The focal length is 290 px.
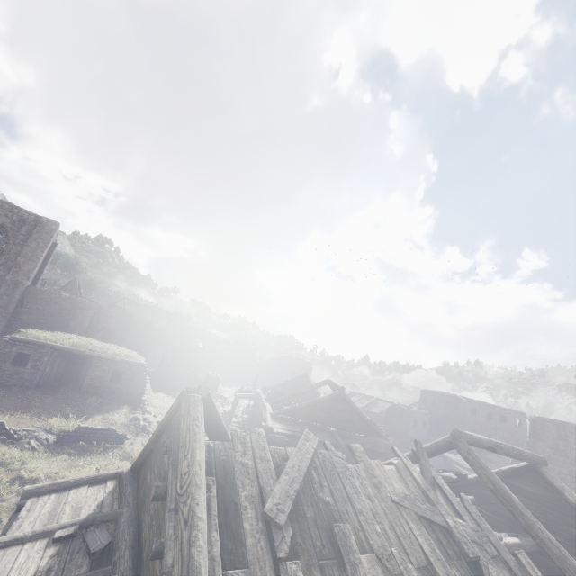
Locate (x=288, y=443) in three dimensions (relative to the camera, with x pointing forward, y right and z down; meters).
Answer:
(16.64, 0.03, 8.97)

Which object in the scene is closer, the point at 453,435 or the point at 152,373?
the point at 453,435

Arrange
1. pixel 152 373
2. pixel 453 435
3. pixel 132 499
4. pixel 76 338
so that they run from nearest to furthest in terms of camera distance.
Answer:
pixel 132 499, pixel 453 435, pixel 76 338, pixel 152 373

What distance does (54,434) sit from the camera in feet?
48.8

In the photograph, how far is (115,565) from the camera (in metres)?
5.18

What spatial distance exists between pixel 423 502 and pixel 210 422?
514 centimetres

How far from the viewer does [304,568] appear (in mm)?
4336

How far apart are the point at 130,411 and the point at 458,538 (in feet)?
63.9

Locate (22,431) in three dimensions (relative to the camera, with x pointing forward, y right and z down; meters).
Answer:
(14.20, -13.12, 7.08)

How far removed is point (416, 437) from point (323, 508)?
1415 inches

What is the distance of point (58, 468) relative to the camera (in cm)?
1284

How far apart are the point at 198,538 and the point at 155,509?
2.18m

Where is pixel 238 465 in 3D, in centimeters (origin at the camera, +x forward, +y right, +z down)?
(533, -92, 329)

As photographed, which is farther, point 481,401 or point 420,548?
point 481,401

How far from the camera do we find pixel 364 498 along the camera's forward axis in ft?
19.7

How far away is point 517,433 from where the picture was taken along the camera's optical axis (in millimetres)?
39156

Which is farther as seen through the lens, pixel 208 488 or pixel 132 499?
pixel 132 499

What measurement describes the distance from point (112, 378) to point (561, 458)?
3937 cm

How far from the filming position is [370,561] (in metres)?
4.84

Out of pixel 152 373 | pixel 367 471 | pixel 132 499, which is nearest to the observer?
pixel 367 471

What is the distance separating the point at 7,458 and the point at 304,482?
1428 cm

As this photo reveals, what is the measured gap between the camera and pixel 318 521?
5086 mm

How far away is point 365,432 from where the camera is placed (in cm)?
1977
